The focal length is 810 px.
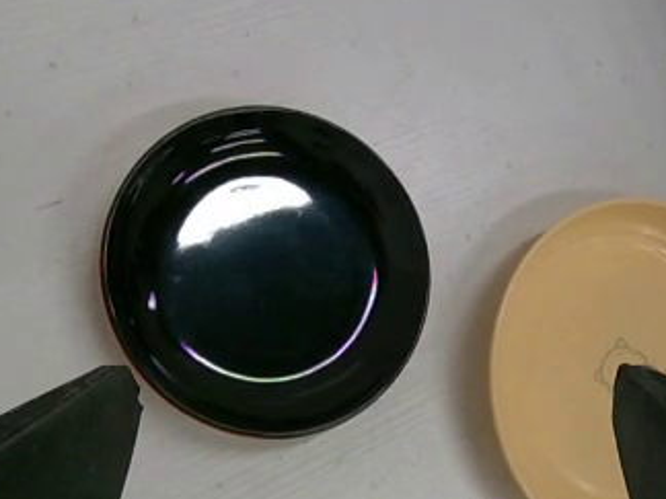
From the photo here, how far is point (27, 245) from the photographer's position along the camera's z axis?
1.186 ft

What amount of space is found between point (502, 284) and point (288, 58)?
0.161 metres

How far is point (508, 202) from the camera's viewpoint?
0.437 meters

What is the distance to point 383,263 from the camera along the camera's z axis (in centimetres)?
38.9

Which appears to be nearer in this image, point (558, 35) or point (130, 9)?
point (130, 9)

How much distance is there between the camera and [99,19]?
1.285 feet

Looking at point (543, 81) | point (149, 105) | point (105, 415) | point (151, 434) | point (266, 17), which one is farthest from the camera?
point (543, 81)

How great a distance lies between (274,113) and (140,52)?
7.2 centimetres

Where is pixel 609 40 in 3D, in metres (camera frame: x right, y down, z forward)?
(0.167, -0.127, 0.480)

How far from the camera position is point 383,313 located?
0.383 m

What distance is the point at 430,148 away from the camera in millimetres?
429

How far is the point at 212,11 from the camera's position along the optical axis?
0.409m

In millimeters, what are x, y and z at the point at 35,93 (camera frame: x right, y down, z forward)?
(-132, -69, 376)

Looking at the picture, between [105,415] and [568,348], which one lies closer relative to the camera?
[105,415]

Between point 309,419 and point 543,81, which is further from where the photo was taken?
point 543,81

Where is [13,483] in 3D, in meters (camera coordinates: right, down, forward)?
(-0.042, 0.031, 0.107)

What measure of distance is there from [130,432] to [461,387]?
27.6 cm

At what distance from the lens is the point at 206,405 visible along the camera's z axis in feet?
1.154

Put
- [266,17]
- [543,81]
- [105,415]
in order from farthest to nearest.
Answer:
[543,81] > [266,17] > [105,415]

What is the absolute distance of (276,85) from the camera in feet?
1.348

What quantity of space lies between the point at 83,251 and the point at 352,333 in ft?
0.415
